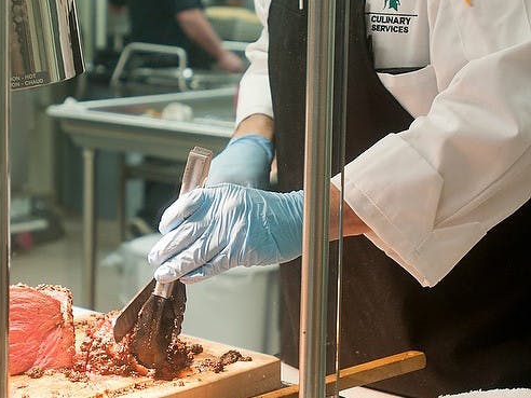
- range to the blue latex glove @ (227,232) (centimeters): 163
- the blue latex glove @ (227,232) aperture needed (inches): 3
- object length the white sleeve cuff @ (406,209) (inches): 7
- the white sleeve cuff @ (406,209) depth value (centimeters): 185
